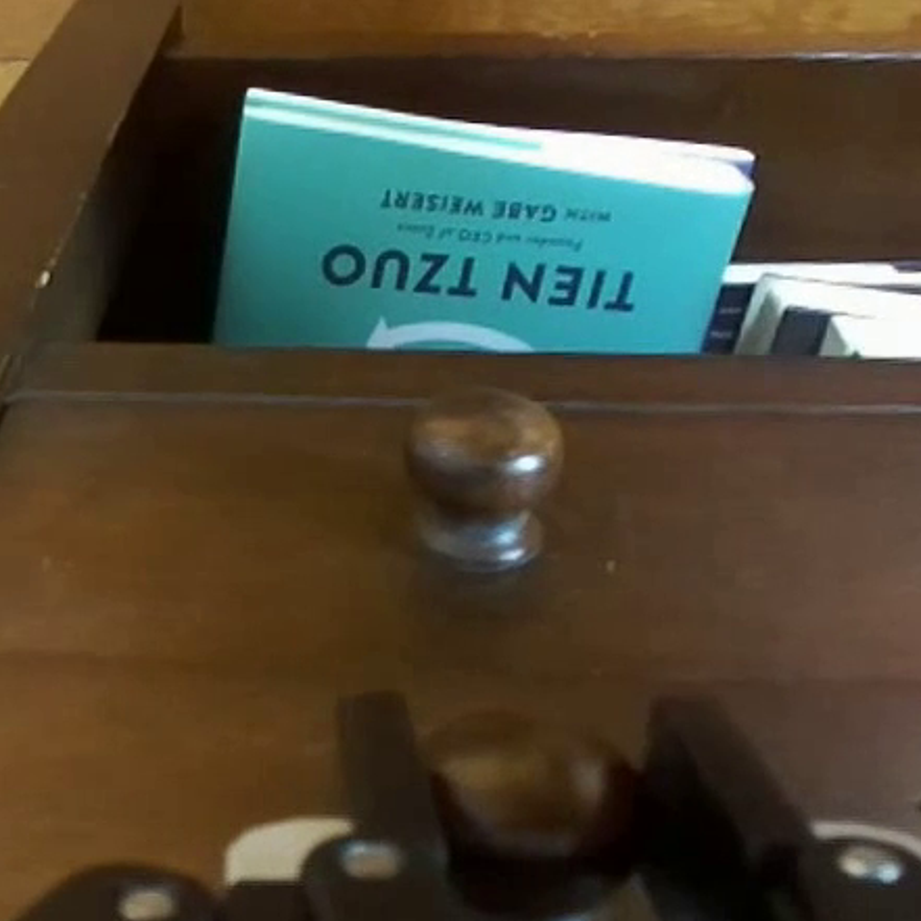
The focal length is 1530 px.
<question>between the drawer at [828, 546] and the teal book which is further from camera</question>
<answer>Looks like the teal book.</answer>
<question>What's the 3D distance the round knob at [485, 445] to the drawer at [828, 546] (centimetres)? No need to be exact.</question>
<answer>~6 centimeters</answer>
<question>What's the round knob at [485, 445]'s width (centimetres)? No need to be exact.</question>
<answer>That'd be about 2 centimeters.</answer>
